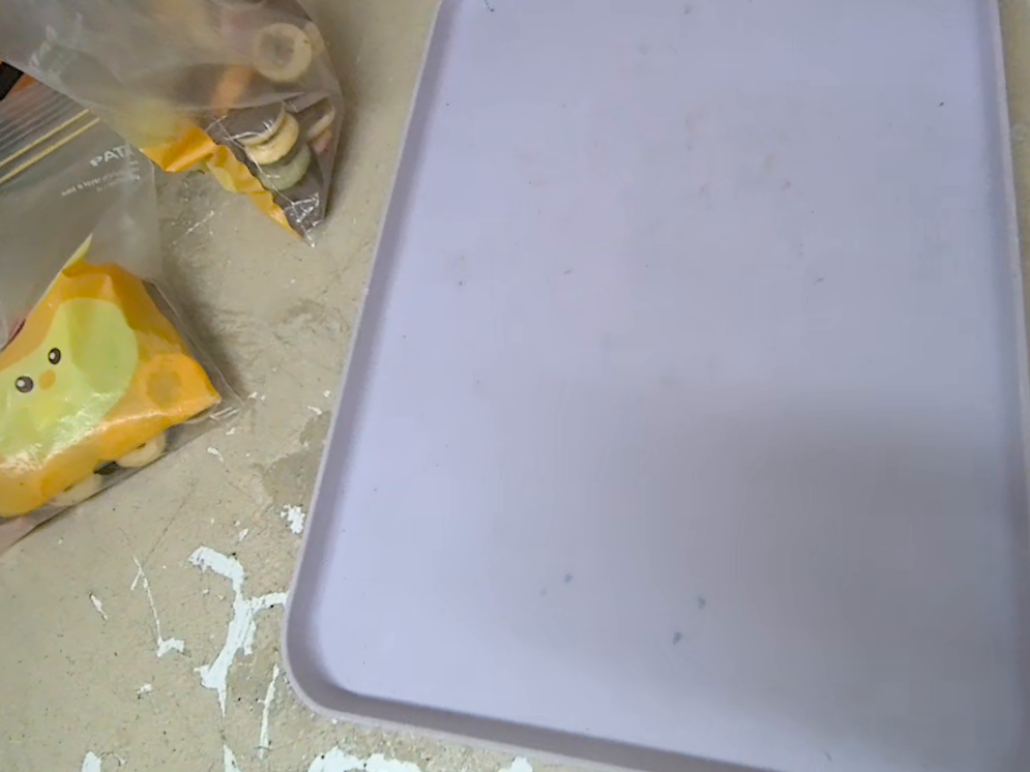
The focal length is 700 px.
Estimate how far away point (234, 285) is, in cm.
39.2
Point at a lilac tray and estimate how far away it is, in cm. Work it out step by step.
Location: (672, 542)
Endpoints: (346, 379), (1024, 336)
Size in the image = √((1024 − 346)² + (379 − 336)²) = 679 px
Actual size ≈ 27.7 cm
Depth = focal length × actual size / size in the image = 700 × 27.7 / 679 = 28.6 cm
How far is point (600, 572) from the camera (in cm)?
26.5
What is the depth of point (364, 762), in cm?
27.4
